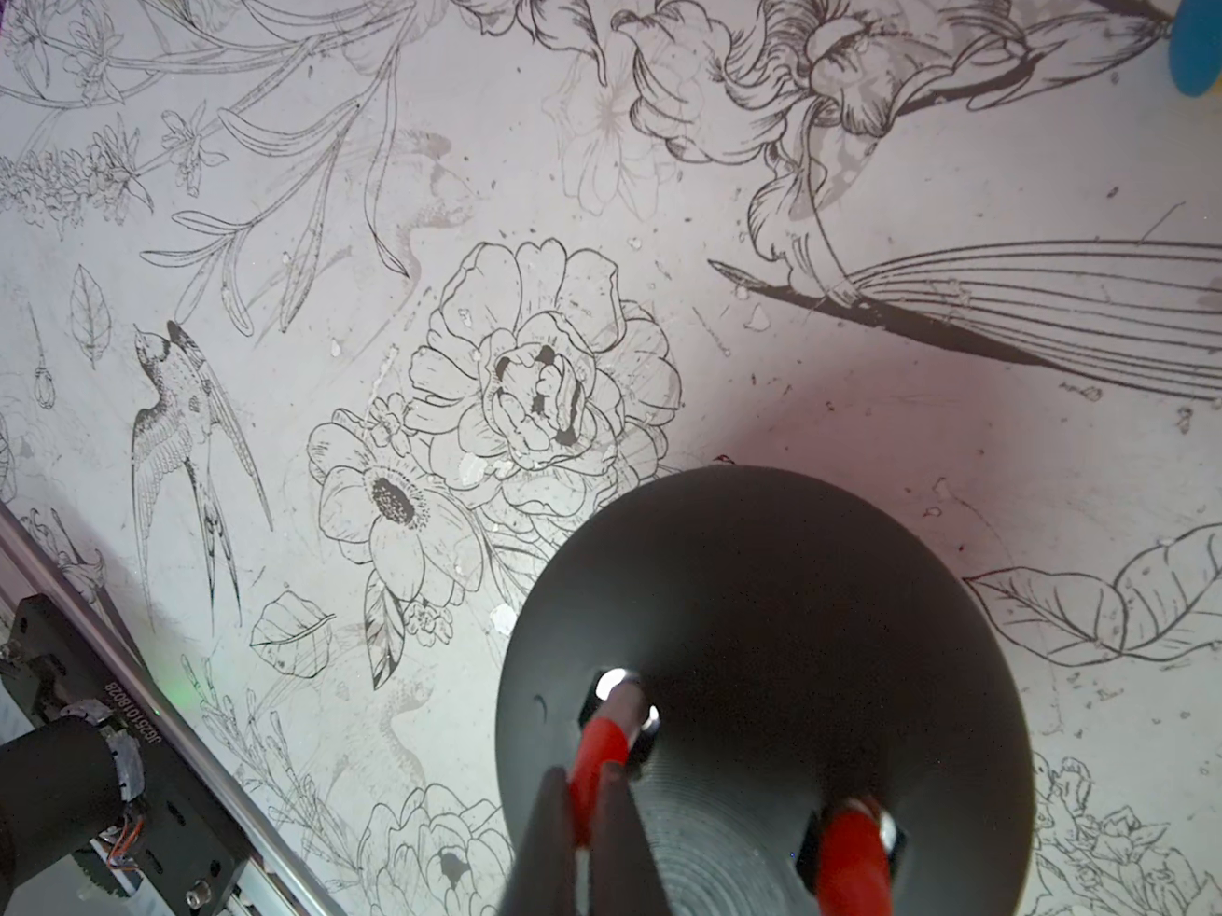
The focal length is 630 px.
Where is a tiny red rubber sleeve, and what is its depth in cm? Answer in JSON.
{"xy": [853, 886], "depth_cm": 8.8}
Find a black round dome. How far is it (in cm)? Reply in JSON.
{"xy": [803, 637], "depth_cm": 10.8}
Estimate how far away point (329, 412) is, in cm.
27.4
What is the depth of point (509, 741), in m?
0.134
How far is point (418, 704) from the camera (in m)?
0.275
